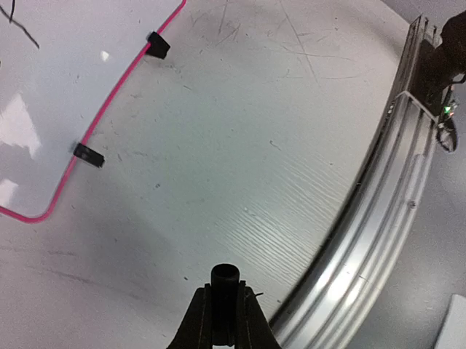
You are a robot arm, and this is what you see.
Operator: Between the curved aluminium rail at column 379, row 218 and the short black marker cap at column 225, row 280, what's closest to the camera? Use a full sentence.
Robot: When the curved aluminium rail at column 379, row 218 and the short black marker cap at column 225, row 280 are compared by distance to the camera, the closer is the short black marker cap.
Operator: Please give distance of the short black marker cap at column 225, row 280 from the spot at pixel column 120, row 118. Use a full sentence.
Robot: A string stretched from the short black marker cap at column 225, row 280 to the spot at pixel column 120, row 118 would measure 24.0 centimeters.
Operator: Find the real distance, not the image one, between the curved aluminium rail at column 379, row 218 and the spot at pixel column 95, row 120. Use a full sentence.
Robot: Taking depth into account, the curved aluminium rail at column 379, row 218 and the spot at pixel column 95, row 120 are 34.9 centimeters apart.
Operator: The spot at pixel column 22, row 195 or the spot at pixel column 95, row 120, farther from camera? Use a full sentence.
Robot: Between the spot at pixel column 95, row 120 and the spot at pixel column 22, row 195, the one that lies farther from the camera is the spot at pixel column 95, row 120.
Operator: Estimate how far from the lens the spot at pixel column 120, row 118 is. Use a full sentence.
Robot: The camera is separated from the spot at pixel column 120, row 118 by 26.5 centimeters.
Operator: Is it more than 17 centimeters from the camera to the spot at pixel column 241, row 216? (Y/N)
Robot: Y
